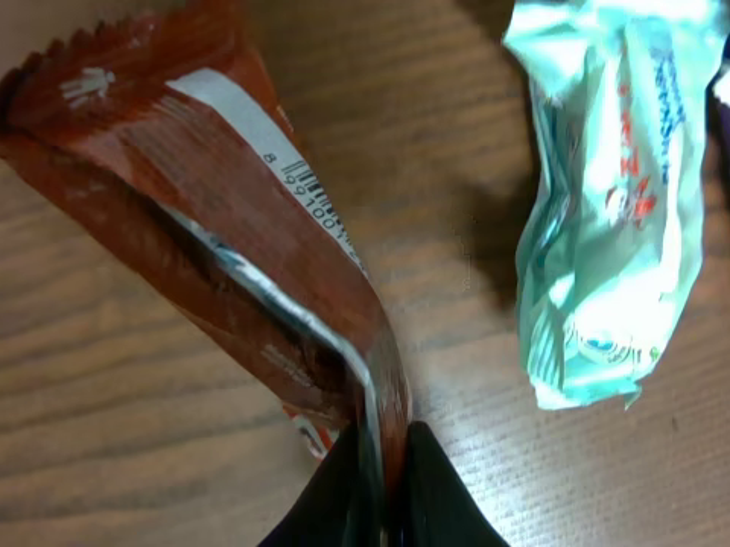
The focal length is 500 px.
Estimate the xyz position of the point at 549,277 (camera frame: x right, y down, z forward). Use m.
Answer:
(0.049, 0.001, 0.129)

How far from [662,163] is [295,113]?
0.103 meters

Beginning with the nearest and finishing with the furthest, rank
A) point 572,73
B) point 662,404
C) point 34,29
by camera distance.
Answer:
1. point 572,73
2. point 34,29
3. point 662,404

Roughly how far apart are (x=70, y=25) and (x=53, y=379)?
0.107m

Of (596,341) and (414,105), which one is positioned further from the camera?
(414,105)

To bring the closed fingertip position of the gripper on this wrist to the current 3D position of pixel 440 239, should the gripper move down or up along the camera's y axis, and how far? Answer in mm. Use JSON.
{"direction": "up", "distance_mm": 45}

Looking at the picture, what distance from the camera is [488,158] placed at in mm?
158

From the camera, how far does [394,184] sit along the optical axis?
0.157 m

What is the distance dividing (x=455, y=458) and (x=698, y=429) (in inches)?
3.56

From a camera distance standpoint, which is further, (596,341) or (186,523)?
(186,523)

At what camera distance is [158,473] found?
0.536ft

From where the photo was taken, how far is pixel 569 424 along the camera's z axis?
17.0 cm

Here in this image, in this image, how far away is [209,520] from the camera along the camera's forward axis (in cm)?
16.6

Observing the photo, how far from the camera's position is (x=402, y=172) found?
15.7cm

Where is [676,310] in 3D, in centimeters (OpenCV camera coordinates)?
(8.1, 1.0, 12.4)

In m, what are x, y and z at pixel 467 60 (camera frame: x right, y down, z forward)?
(0.033, -0.067, 0.154)

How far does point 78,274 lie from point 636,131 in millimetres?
162

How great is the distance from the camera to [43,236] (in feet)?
0.501

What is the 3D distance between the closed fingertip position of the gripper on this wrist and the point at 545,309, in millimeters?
59

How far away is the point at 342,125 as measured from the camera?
0.507ft

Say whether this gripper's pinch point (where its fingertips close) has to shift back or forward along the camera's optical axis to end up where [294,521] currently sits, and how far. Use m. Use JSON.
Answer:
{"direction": "back", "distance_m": 0.036}

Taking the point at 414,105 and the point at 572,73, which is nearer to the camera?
the point at 572,73

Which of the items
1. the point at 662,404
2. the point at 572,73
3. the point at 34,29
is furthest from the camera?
the point at 662,404

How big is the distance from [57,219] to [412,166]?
4.34 inches

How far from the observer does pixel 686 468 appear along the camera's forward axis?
0.175m

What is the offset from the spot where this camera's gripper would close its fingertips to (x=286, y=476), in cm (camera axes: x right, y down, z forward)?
(-2.9, 3.4, 7.1)

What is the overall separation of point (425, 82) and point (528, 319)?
0.080m
